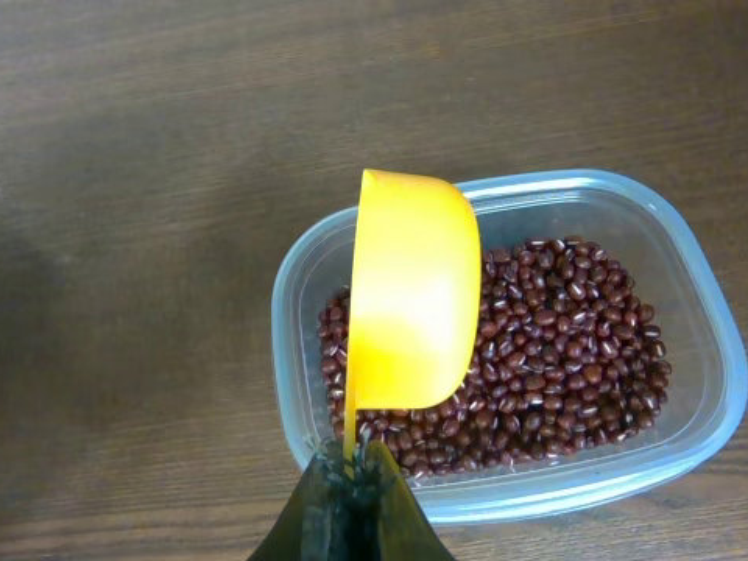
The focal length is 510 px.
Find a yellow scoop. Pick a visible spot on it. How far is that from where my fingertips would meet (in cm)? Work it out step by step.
Where the fingertips would meet: at (359, 465), depth ≈ 9.5 cm
Yellow scoop: at (415, 275), depth ≈ 10.9 cm
Forward = object depth - fingertip depth = 10.9 - 9.5 = 1.4 cm
Right of the fingertips ≈ 1.2 cm
Down from the fingertips ≈ -3.6 cm
Straight-line distance = sqrt(forward^2 + right^2 + down^2) = sqrt(1.4^2 + 1.2^2 + (-3.6)^2) = 4.0 cm
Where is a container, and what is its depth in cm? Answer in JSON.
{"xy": [588, 203], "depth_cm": 20.3}
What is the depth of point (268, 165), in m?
0.303
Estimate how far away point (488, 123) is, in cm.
30.4
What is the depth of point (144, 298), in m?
0.276
